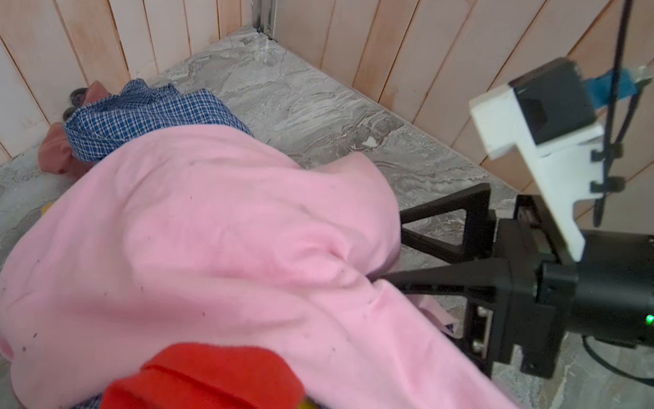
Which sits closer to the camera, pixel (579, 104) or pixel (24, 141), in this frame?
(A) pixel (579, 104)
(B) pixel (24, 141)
A
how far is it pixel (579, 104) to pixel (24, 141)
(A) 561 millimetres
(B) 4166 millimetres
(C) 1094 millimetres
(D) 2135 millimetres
A
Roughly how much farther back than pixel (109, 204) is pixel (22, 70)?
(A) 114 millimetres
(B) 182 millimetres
B
